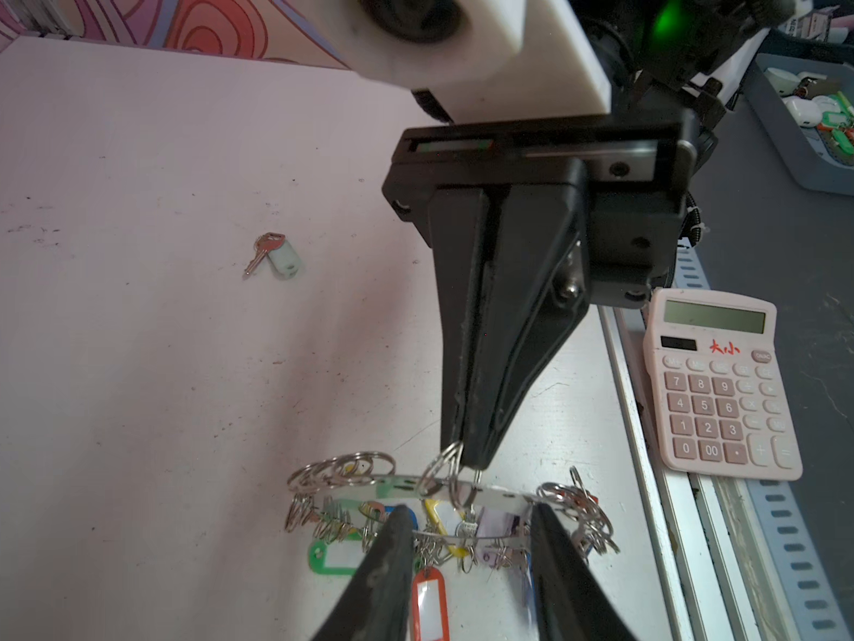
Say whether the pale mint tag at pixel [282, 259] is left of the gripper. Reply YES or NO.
YES
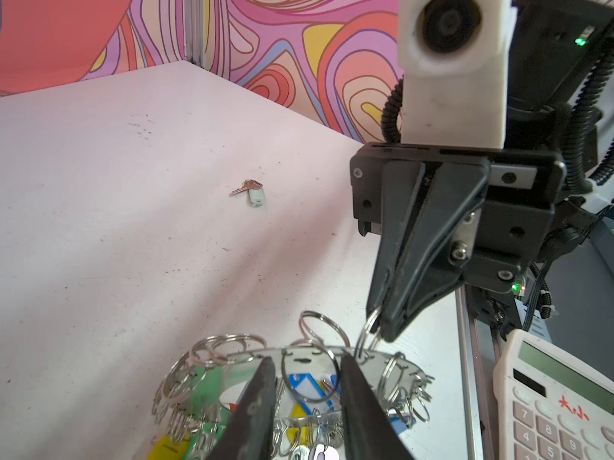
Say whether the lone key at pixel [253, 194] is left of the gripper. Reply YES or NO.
YES
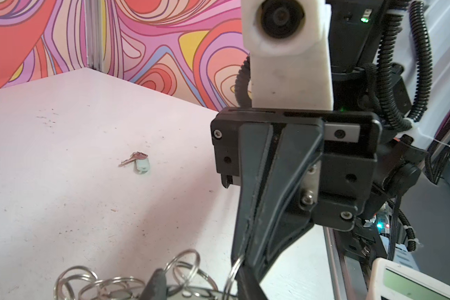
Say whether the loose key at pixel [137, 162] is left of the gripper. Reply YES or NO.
YES
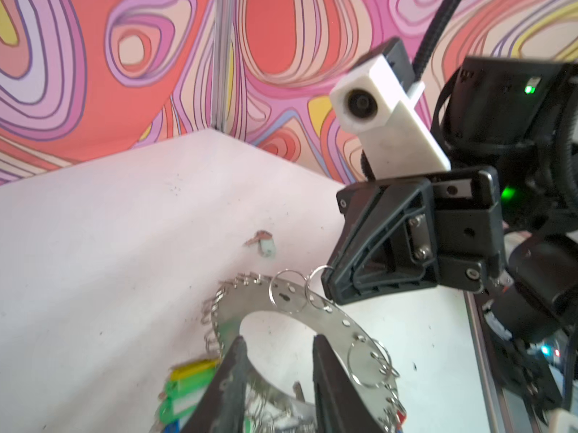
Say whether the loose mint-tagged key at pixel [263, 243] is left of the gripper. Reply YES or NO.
YES
